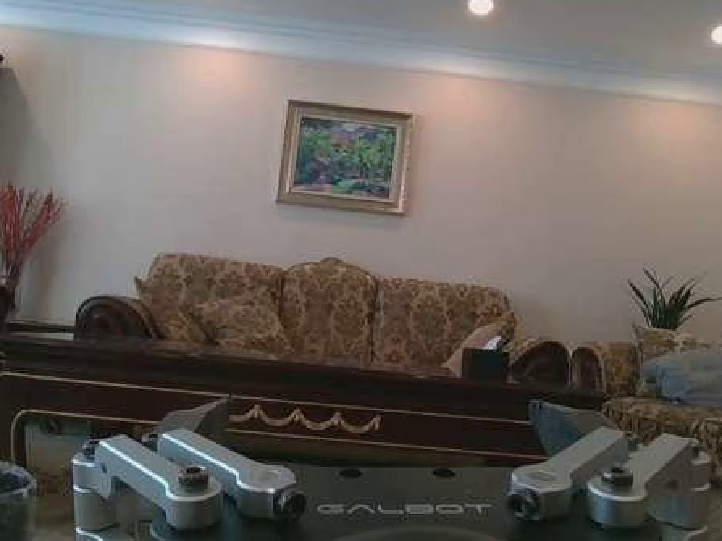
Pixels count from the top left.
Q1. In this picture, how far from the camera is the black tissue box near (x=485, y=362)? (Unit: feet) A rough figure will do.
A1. 6 feet

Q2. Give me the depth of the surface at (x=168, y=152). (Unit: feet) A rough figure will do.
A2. 13 feet

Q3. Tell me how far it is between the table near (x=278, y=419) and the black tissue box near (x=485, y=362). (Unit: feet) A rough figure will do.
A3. 2 feet

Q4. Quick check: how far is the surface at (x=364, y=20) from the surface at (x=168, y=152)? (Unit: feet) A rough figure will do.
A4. 5 feet

